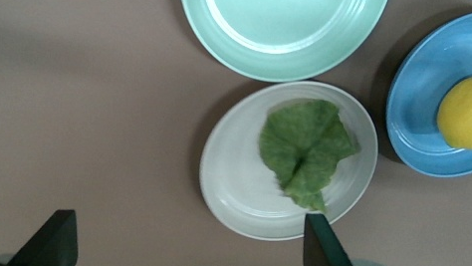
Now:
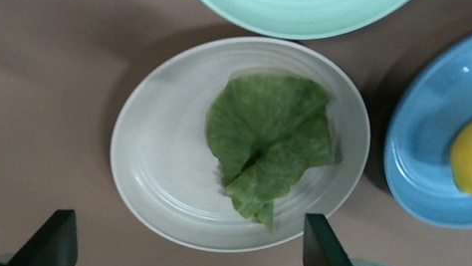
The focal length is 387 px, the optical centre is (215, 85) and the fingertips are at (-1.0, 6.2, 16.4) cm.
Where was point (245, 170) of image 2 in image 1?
[295, 174]
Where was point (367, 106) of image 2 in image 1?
[366, 107]
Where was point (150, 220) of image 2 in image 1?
[238, 228]
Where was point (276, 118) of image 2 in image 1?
[306, 132]
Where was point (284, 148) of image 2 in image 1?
[317, 151]
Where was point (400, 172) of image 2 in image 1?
[407, 145]
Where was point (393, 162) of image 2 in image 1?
[399, 140]
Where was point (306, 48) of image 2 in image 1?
[312, 82]
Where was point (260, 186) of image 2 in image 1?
[309, 182]
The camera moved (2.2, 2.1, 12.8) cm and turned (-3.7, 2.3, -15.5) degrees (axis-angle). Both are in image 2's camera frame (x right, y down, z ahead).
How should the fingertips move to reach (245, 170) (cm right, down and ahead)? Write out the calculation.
Same point in image 1: (295, 174)
Lens distortion: small, but the shift is too small to rely on once the turn is undone
Depth ~ 31.0 cm
Right of the camera = (x - centre x) * depth / focal length = (245 - 215) * 31.0 / 387 = 2.4 cm
Down from the camera = (y - centre y) * depth / focal length = (170 - 85) * 31.0 / 387 = 6.8 cm
Offset = (right, down, depth) - fingertips = (2.4, 6.8, 31.0) - (-1.0, 6.2, 16.4) = (3.4, 0.6, 14.6) cm
Would closing now pinch that exact spot? no
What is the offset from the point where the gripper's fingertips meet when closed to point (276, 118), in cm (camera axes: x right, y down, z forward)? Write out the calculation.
Same point in image 1: (306, 132)
Lens distortion: small
With the camera's turn undone = (306, 132) rotated by (3.7, -2.3, 15.5) degrees = (277, 127)
Parallax in y = 127 - 118 = 9 px, too small to triangulate
Depth ~ 29.0 cm
Right of the camera = (x - centre x) * depth / focal length = (276 - 215) * 29.0 / 387 = 4.6 cm
Down from the camera = (y - centre y) * depth / focal length = (118 - 85) * 29.0 / 387 = 2.5 cm
Offset = (right, down, depth) - fingertips = (4.6, 2.5, 29.0) - (-1.0, 6.2, 16.4) = (5.6, -3.7, 12.6) cm
Would closing now pinch that exact spot? no
